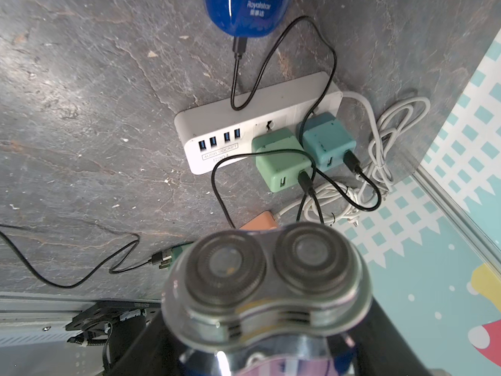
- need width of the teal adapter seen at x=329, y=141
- 5.0 cm
